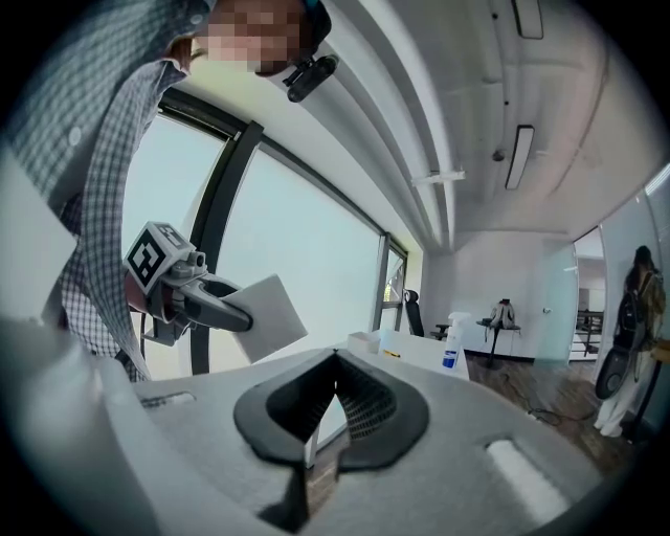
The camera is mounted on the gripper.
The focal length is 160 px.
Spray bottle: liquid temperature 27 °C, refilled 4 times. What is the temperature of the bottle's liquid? 27 °C
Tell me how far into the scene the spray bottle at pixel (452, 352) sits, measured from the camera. Approximately 50.7 centimetres.
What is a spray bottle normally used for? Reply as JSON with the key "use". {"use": "spraying liquid, such as cleaner"}
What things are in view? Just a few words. Person, grippers, spray bottle, table, windows, chair, backpack
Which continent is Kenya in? Africa
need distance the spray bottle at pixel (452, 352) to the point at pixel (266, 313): Approximately 70.2 centimetres.
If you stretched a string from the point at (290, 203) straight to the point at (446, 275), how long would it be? Approximately 333.6 centimetres.
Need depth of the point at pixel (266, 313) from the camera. Approximately 18.9 centimetres.
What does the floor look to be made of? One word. Wood
